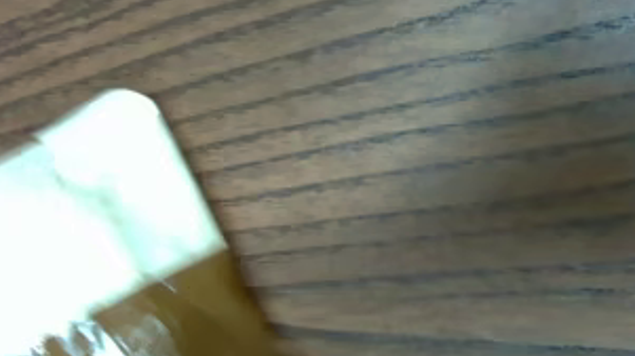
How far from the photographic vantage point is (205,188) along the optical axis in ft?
0.547

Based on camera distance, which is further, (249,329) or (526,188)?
(249,329)

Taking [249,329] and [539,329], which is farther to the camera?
[249,329]

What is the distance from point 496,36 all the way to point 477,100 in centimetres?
1.3

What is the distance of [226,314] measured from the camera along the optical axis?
163mm

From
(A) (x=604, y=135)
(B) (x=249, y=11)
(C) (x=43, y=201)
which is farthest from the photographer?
(C) (x=43, y=201)

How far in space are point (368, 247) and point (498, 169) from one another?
34 millimetres

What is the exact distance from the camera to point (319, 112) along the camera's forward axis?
0.507 ft

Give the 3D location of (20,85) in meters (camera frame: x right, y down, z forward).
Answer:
(-0.078, -0.024, 0.185)

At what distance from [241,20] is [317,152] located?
0.036m

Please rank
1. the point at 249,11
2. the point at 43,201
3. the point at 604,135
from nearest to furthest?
the point at 604,135
the point at 249,11
the point at 43,201

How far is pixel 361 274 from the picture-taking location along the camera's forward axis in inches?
6.06

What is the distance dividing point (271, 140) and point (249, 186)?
0.040 ft

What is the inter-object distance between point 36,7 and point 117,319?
0.083 m

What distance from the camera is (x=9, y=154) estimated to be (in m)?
0.188

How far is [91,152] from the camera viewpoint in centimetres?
17.6

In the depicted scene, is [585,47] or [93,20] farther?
[93,20]

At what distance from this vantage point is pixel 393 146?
14.9 centimetres

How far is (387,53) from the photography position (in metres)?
0.148

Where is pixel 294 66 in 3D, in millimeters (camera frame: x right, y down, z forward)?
(-5, -25, 156)

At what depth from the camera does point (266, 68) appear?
0.158 meters

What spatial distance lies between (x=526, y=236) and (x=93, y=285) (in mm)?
102

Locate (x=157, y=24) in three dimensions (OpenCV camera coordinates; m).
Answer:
(-0.038, -0.037, 0.168)
